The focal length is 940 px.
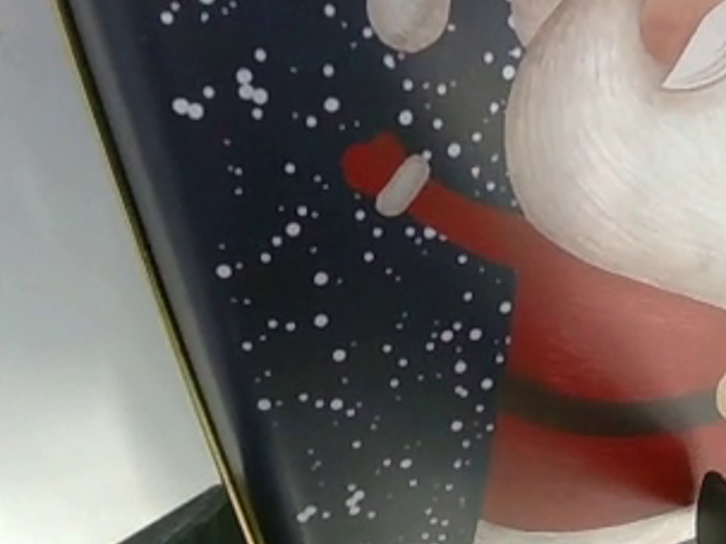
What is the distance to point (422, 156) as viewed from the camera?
0.108 metres

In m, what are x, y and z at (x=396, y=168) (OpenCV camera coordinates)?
(0.004, -0.011, 0.108)

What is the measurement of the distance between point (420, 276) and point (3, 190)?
76mm

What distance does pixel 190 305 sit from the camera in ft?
0.362

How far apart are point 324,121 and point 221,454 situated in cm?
4.9

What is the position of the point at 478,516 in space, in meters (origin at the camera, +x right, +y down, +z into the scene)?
(0.016, 0.035, 0.130)

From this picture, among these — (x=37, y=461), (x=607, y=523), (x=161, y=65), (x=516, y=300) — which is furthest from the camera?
(x=37, y=461)

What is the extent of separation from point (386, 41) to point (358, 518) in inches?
2.40

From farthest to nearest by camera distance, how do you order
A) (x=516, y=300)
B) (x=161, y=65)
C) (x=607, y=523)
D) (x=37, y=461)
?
(x=37, y=461) → (x=607, y=523) → (x=516, y=300) → (x=161, y=65)

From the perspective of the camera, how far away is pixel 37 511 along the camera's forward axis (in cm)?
17.6

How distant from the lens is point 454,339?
0.388 feet

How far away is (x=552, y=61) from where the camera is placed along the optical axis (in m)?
0.108

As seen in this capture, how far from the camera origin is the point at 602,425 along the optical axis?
0.131 meters

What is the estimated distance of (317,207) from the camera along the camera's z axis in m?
0.107

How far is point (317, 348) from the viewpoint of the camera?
0.113 metres

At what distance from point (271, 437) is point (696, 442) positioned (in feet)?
0.218

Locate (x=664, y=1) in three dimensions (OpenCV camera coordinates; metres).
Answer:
(0.035, -0.031, 0.110)

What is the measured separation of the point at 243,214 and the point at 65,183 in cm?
6.3

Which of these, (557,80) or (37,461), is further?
(37,461)

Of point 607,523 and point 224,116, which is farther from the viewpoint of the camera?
point 607,523

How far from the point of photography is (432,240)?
112 millimetres

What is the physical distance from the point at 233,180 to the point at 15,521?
0.340ft

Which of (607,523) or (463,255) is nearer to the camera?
(463,255)
